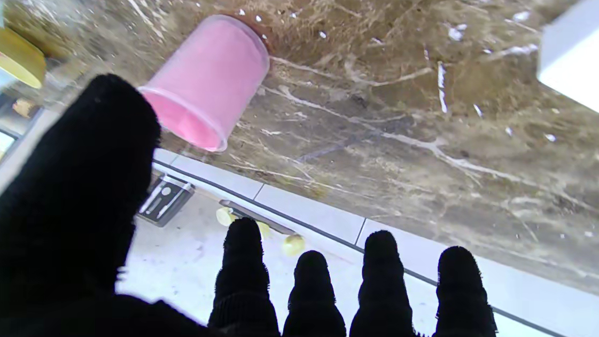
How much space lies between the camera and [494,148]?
0.209 m

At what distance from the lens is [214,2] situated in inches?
7.94

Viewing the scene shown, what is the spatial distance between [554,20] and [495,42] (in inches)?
0.95

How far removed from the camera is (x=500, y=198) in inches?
10.29

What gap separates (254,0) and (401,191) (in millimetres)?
245

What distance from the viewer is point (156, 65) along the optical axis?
0.317 metres

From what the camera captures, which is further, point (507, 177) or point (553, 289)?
point (553, 289)

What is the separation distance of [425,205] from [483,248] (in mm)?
117

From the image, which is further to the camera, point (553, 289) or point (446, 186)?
point (553, 289)

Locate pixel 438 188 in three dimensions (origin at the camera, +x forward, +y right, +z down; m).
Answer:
(0.290, 0.140, 0.020)

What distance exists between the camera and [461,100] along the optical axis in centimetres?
18.4

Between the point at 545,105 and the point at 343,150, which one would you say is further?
the point at 343,150

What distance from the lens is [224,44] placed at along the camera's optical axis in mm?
198

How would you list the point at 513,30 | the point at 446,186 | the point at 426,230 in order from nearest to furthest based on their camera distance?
the point at 513,30, the point at 446,186, the point at 426,230

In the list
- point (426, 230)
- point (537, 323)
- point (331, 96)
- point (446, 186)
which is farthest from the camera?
point (537, 323)

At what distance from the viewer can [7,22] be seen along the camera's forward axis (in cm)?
38.2

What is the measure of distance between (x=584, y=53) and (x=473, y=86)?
62mm

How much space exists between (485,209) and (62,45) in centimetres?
53.4

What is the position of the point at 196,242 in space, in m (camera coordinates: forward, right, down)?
(0.610, -0.215, 0.154)

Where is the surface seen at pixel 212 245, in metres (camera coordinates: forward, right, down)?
(0.603, -0.178, 0.160)

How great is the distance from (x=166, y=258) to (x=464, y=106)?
0.599 m

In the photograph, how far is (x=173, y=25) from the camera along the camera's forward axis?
245mm

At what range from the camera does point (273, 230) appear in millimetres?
619
